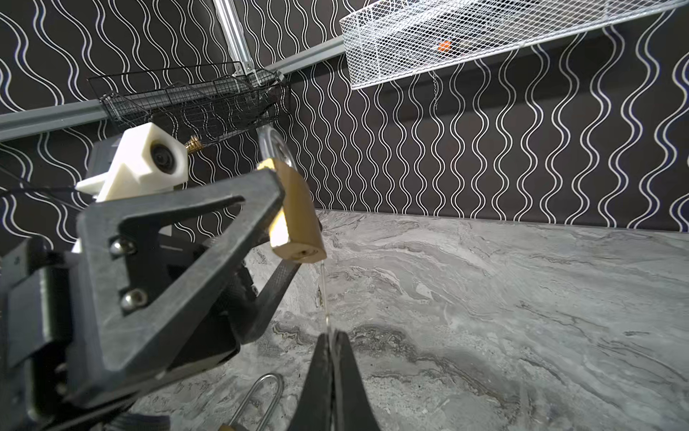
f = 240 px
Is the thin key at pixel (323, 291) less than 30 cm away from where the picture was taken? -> no
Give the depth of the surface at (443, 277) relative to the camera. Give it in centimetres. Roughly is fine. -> It's roughly 42 cm from the lens.
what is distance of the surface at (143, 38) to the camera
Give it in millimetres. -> It's 502 mm away.
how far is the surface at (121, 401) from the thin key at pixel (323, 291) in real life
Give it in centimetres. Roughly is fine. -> approx 36 cm
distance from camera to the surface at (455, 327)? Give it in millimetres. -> The camera is 339 mm from the surface at (455, 327).
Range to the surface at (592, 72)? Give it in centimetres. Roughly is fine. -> I'd estimate 38 cm.
